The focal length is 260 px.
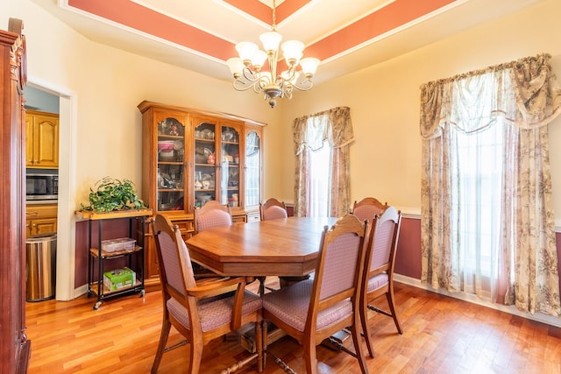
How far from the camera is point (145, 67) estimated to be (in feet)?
10.3

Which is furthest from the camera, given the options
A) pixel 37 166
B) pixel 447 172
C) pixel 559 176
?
pixel 37 166

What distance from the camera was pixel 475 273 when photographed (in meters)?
2.58

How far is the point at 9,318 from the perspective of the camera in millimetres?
1017

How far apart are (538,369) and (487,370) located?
338mm

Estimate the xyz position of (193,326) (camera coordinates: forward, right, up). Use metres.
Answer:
(1.32, -0.44, -0.70)

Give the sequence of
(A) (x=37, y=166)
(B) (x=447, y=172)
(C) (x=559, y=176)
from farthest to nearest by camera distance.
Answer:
(A) (x=37, y=166) > (B) (x=447, y=172) > (C) (x=559, y=176)

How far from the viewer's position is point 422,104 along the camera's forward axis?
2.86m

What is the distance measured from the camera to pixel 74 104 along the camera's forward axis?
8.63ft

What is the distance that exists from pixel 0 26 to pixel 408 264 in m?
4.28

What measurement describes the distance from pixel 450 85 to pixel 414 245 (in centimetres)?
176

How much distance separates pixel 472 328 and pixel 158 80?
162 inches

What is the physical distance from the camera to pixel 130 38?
2668 mm

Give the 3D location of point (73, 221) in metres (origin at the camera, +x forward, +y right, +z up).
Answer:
(2.64, -2.09, -0.34)

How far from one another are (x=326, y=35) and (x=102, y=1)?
229 centimetres

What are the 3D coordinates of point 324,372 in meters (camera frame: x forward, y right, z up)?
(1.65, 0.28, -1.17)

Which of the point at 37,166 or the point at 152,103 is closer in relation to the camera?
the point at 152,103

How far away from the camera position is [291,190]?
4.57 m

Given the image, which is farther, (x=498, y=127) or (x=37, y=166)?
(x=37, y=166)

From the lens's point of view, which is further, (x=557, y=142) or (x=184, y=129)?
(x=184, y=129)

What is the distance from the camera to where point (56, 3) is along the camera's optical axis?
2182 mm

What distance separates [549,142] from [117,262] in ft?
14.3

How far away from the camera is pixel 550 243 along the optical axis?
2.13m
